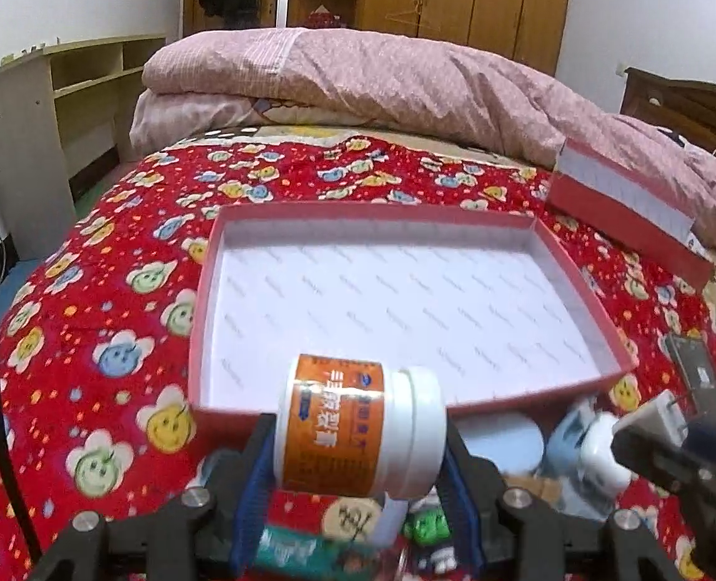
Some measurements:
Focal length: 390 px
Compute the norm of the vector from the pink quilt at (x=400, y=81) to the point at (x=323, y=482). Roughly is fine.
775 millimeters
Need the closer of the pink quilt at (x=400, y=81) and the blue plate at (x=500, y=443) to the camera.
the blue plate
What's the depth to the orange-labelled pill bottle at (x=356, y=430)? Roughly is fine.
87 millimeters
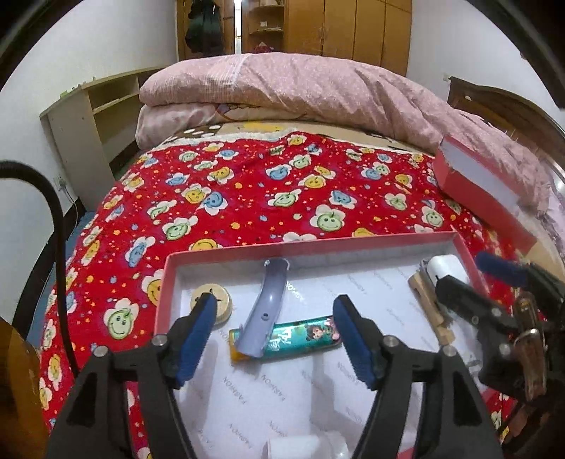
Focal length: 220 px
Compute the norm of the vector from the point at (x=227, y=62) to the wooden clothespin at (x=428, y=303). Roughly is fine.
752 millimeters
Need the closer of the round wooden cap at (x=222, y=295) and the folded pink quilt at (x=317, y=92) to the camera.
the round wooden cap
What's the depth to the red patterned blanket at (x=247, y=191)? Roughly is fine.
265 millimeters
